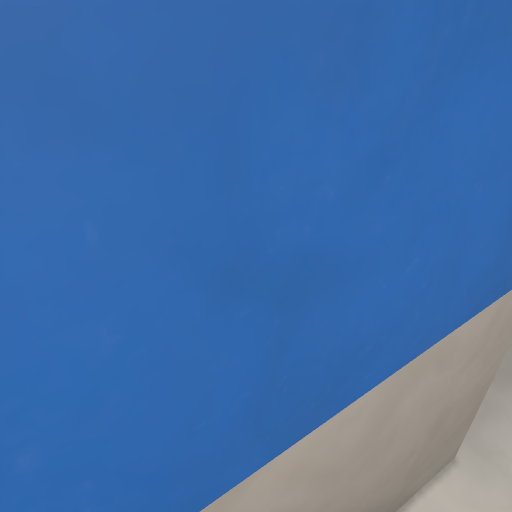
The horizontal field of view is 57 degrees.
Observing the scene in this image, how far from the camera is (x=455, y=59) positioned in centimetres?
72.6

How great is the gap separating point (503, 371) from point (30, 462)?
117.83 inches

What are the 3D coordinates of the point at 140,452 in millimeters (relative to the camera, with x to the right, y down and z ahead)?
(-185, 314, 752)

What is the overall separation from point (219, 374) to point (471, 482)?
2200 millimetres

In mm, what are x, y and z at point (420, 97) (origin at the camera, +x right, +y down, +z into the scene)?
(253, -243, 722)

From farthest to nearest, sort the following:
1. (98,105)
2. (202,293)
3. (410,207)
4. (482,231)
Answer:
(482,231)
(410,207)
(202,293)
(98,105)

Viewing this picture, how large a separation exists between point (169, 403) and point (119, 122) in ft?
1.488

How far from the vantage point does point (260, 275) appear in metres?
0.707

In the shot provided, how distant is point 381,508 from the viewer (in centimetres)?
205.0

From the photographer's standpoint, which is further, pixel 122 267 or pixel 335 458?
pixel 335 458

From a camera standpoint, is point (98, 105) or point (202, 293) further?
point (202, 293)

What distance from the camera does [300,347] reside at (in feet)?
2.919

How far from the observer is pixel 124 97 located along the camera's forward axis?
447 mm

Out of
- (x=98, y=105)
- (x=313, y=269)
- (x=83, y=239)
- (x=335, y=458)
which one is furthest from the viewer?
(x=335, y=458)

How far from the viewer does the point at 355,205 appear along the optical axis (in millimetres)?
763

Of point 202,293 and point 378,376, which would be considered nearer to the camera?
point 202,293

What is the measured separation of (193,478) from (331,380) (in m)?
0.356

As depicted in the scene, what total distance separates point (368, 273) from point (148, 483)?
0.547 meters

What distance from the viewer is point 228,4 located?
0.462 meters

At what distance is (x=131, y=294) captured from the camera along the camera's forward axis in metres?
0.575

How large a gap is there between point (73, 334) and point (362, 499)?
1602 mm

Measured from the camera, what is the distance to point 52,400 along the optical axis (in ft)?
1.919

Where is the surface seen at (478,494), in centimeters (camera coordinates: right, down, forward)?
(110.7, 118.7, 233.8)
